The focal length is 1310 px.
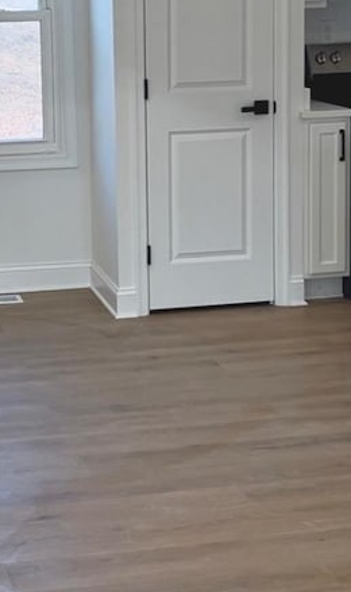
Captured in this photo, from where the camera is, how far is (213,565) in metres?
3.58

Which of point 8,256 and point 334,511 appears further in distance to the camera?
point 8,256

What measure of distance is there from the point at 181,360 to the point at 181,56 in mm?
1419

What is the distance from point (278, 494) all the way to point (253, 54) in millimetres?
2565

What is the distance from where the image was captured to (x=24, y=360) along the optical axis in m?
5.40

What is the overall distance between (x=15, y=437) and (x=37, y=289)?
2.06m

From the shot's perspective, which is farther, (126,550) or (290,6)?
(290,6)

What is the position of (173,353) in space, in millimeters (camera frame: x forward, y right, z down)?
(5504, -10, 236)

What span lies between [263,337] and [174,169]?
886 millimetres

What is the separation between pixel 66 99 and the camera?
6.38m

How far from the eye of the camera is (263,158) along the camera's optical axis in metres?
6.10

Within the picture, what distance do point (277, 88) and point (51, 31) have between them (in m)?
1.14

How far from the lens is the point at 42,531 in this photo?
3775 millimetres

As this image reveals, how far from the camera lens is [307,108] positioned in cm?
611

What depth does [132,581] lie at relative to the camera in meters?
3.47

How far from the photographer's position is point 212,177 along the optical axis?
19.9ft

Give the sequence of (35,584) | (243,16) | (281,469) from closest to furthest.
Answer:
(35,584) < (281,469) < (243,16)

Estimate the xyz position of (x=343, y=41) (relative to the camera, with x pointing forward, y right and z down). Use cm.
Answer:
(670, 86, -130)

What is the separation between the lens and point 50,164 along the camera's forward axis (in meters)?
6.43

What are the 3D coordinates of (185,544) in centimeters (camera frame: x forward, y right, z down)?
(370, 3, 68)

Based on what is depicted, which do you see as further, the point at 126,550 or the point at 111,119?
the point at 111,119

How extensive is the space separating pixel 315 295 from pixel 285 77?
1.06m

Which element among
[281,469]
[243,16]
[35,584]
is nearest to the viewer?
[35,584]
